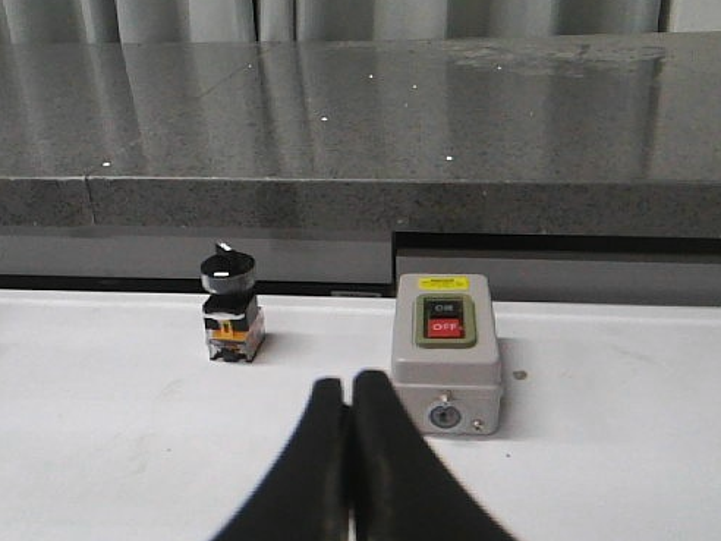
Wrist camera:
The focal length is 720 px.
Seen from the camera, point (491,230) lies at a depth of 50 cm.
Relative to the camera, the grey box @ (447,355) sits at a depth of 38 cm.
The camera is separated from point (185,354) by 48 cm.
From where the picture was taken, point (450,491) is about 8 cm away.
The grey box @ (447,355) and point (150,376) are 20 cm apart.
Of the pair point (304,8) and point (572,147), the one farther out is point (304,8).
